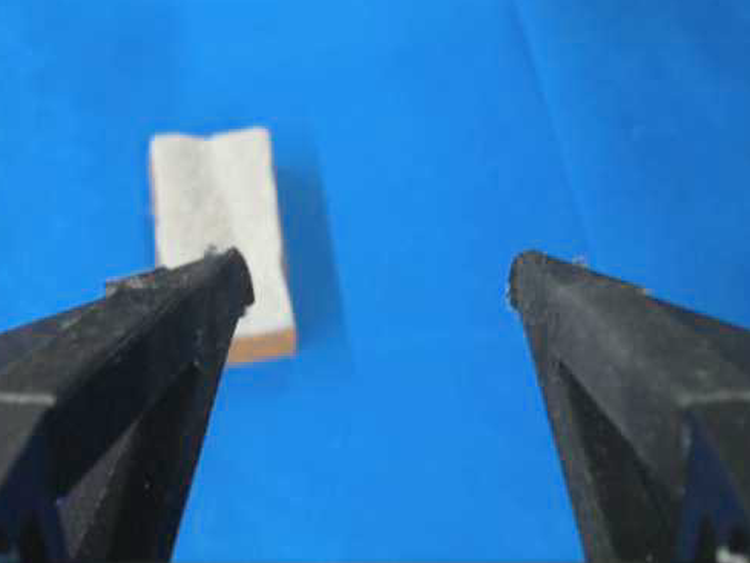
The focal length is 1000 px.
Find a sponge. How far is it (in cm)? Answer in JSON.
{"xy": [213, 192], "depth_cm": 44.8}
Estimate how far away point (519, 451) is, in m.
0.419
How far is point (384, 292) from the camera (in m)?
0.454
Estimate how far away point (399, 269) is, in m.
0.461
